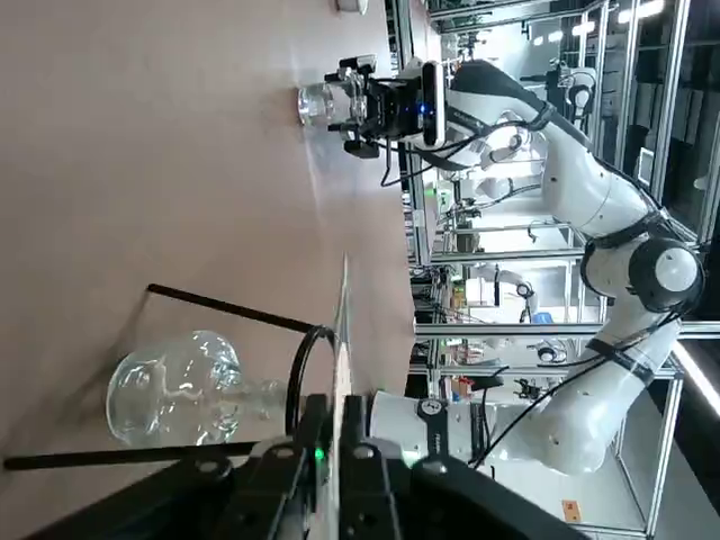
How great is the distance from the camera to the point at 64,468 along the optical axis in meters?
0.216

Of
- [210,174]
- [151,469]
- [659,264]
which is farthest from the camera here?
[659,264]

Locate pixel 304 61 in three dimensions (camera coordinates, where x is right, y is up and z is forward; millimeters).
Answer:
(-75, 280, 565)

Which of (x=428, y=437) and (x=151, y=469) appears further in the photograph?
(x=428, y=437)

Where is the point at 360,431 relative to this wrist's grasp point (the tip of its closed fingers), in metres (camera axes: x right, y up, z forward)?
(0.008, 0.007, -0.034)

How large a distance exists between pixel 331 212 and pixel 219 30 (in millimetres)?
316

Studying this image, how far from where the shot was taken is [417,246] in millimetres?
2091

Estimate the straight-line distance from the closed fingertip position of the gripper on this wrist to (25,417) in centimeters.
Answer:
15.3

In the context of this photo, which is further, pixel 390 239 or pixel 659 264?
pixel 390 239

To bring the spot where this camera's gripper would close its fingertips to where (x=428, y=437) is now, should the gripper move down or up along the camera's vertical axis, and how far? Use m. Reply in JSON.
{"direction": "down", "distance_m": 0.234}

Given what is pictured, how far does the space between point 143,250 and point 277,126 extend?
0.255 meters

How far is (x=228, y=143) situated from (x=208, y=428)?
9.65 inches

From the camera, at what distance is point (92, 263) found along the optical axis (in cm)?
23.6

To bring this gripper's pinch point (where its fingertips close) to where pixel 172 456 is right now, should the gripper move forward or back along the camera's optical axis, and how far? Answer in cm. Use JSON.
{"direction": "forward", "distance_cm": 3.5}

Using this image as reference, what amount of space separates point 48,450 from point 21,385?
0.037 m

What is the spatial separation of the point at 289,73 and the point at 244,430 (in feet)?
1.315

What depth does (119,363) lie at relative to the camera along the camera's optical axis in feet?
0.829

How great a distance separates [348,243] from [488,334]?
111.1 centimetres

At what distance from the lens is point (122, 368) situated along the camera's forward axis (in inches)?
9.92

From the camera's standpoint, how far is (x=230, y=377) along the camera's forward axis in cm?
25.8

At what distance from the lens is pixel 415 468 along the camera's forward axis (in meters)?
0.109

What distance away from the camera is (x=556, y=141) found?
706mm

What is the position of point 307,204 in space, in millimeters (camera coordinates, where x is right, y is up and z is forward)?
(-70, 93, 561)

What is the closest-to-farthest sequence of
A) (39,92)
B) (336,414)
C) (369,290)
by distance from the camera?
(336,414)
(39,92)
(369,290)

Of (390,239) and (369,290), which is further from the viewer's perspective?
(390,239)

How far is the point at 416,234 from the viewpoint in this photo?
81.90 inches

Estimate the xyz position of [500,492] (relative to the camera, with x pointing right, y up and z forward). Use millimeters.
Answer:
(30, -46, 93)
